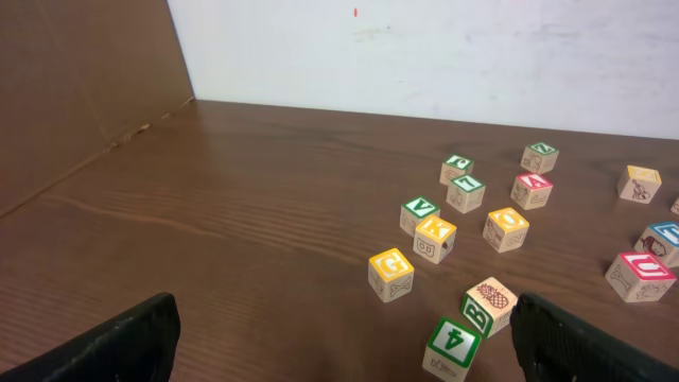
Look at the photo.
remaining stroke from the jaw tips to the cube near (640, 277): 15.1 cm
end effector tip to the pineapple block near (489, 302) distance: 21.3 cm
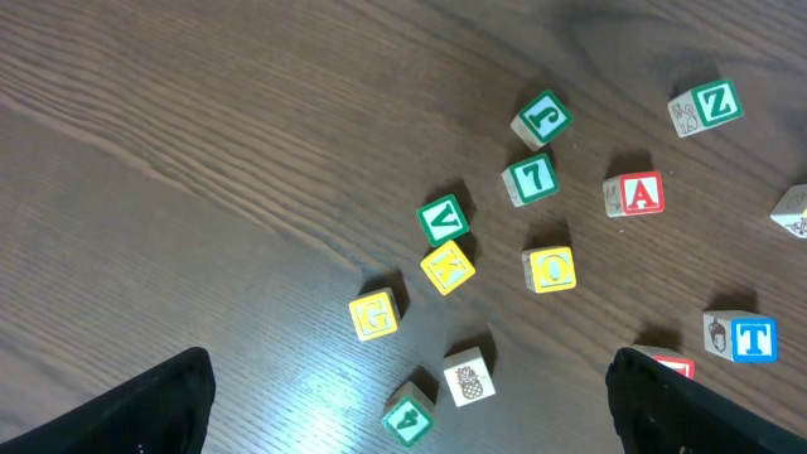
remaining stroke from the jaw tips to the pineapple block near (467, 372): 14.9 cm
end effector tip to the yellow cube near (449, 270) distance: 20.7 cm
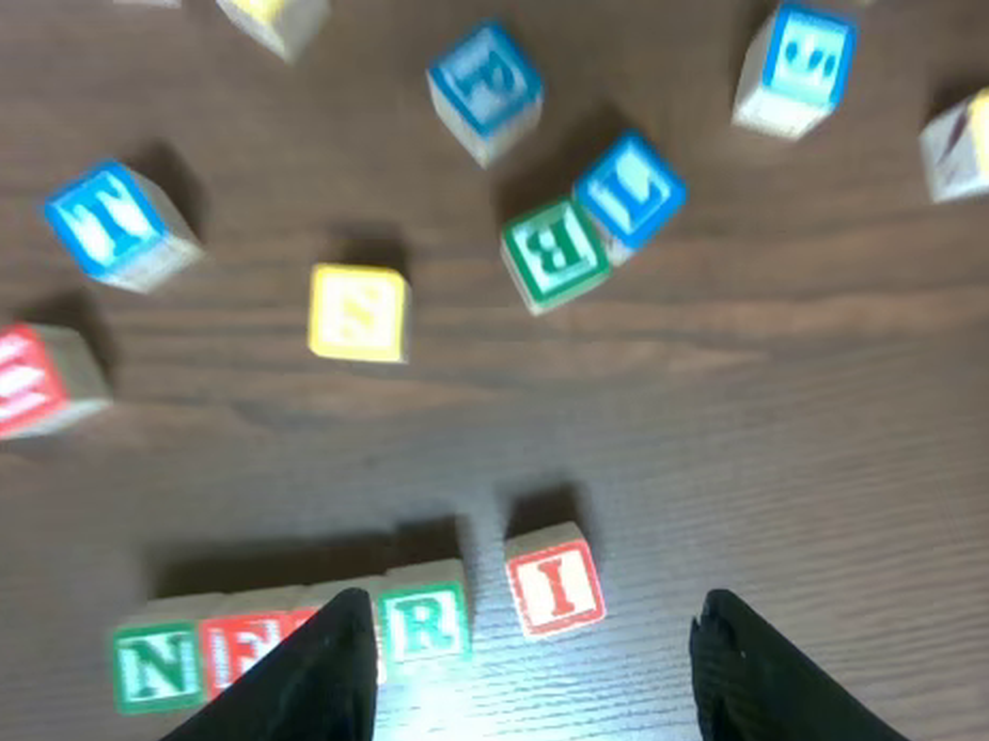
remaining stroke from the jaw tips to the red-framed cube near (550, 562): 12.0 cm
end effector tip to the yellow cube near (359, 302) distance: 16.6 cm
